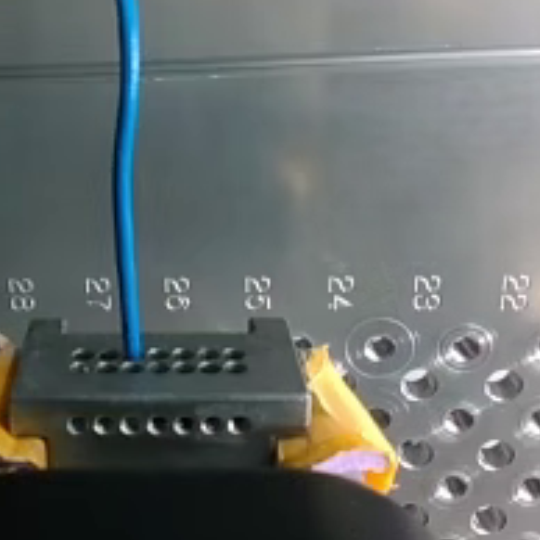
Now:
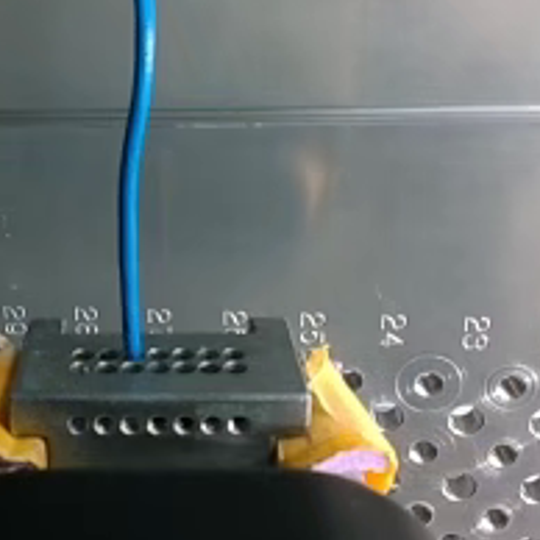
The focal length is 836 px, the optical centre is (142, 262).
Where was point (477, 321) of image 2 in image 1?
[427, 280]
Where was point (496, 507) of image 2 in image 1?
[454, 475]
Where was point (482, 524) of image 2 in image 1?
[440, 493]
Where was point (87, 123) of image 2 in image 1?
[13, 81]
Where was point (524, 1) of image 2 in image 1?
out of view
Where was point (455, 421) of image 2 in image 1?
[408, 386]
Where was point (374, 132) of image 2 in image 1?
[316, 82]
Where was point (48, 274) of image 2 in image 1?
out of view
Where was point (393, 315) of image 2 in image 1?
[340, 277]
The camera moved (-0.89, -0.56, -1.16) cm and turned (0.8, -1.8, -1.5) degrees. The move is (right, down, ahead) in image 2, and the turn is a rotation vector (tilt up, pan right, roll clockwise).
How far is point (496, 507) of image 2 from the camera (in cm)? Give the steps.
Match in image 1: (454, 475)
Lens distortion: small
With the camera's turn undone = (454, 475) rotated by (-0.8, 1.8, 1.5) degrees = (480, 499)
Shift in x = 480 - 496 = -16 px
Pixels from centre = 480 - 142 = 338 px
Depth = (focal length * move right - pixels from centre * move ahead) / shift = (836 * (-0.89) - 338 * (-1.16)) / (-16) = (-744.04 - (-392.08)) / (-16) = -351.96 / (-16) = 22.0 cm
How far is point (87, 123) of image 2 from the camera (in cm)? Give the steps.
Match in image 1: (13, 81)
Lens distortion: small
With the camera's turn undone = (13, 81) rotated by (-0.8, 1.8, 1.5) degrees = (45, 91)
Shift in x = 45 - 87 = -42 px
Pixels from centre = 45 - 142 = -97 px
Depth = (focal length * move right - pixels from centre * move ahead) / shift = (836 * (-0.89) - (-97) * (-1.16)) / (-42) = (-744.04 - 112.52) / (-42) = -856.56 / (-42) = 20.4 cm
